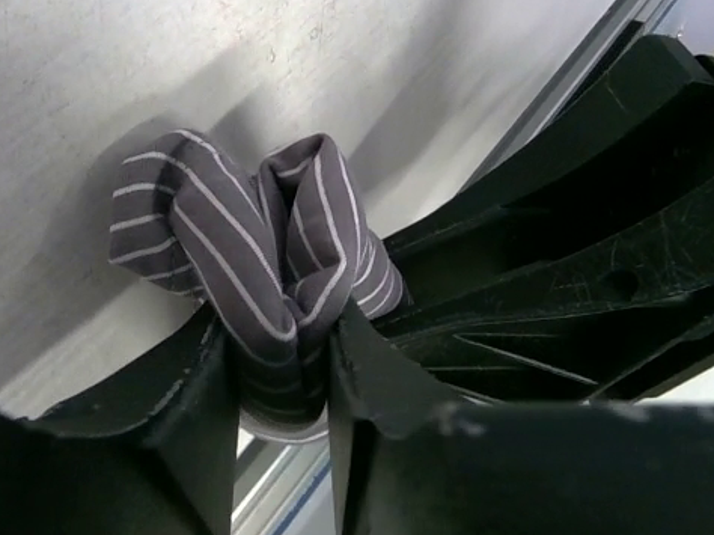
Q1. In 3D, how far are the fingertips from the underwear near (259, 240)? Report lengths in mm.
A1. 33

